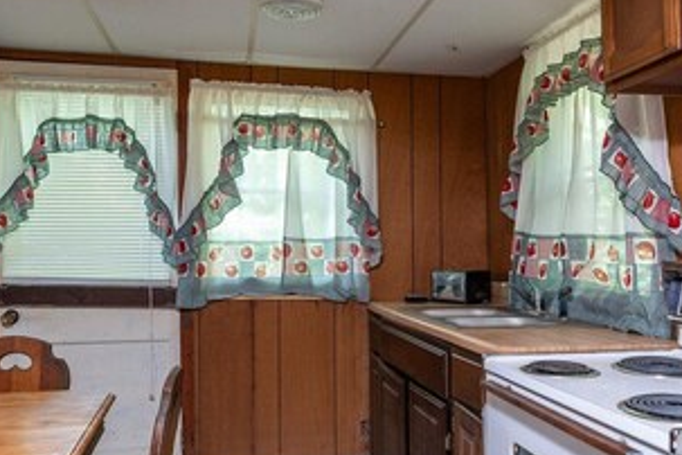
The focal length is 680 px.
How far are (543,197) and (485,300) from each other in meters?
0.75

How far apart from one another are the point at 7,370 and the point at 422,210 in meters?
2.16

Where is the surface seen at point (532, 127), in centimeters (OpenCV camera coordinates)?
(81, -41, 292)

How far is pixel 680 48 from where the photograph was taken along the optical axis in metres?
1.71

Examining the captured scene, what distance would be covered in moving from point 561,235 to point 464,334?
721mm

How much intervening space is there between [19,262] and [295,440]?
5.29 ft

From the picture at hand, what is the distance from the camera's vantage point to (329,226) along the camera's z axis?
3528 millimetres

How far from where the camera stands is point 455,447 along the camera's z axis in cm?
212

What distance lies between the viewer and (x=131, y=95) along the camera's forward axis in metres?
3.46

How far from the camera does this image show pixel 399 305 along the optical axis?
136 inches

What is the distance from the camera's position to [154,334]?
11.3 ft

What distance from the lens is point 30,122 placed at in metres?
3.38

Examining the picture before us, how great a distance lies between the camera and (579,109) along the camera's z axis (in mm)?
2596

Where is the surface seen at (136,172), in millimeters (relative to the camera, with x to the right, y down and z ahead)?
(-991, -249, 3428)

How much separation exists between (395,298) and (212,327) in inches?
38.5

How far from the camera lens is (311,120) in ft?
11.5

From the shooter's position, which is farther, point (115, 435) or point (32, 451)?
point (115, 435)

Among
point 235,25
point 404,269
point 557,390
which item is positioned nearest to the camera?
point 557,390

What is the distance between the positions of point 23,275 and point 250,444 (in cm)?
138

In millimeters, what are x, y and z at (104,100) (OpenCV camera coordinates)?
(-1131, -590, 3445)

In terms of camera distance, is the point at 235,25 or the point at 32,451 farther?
the point at 235,25

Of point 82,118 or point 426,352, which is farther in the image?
point 82,118

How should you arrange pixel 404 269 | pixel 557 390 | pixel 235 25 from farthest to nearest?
1. pixel 404 269
2. pixel 235 25
3. pixel 557 390
